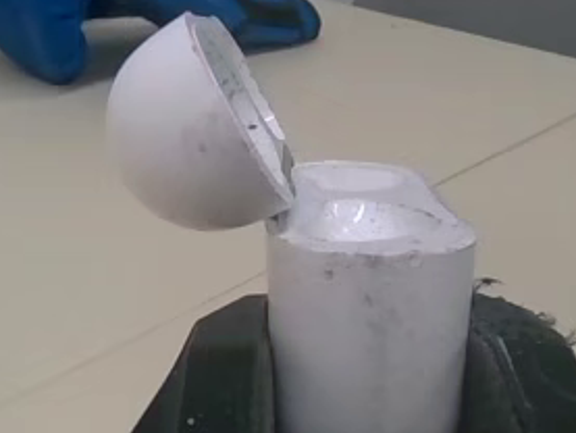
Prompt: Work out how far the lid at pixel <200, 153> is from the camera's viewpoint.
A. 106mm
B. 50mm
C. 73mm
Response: C. 73mm

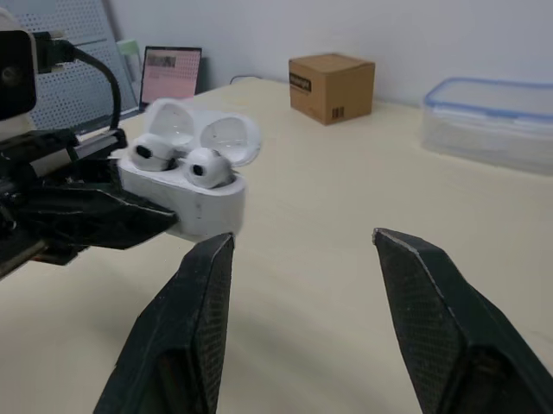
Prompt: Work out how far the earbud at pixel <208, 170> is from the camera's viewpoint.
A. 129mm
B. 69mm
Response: A. 129mm

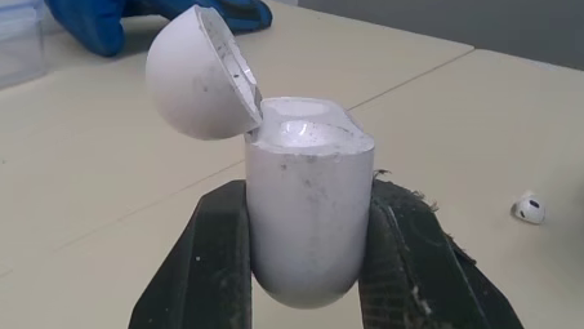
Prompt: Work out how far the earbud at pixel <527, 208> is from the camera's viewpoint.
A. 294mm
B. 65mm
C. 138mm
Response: A. 294mm

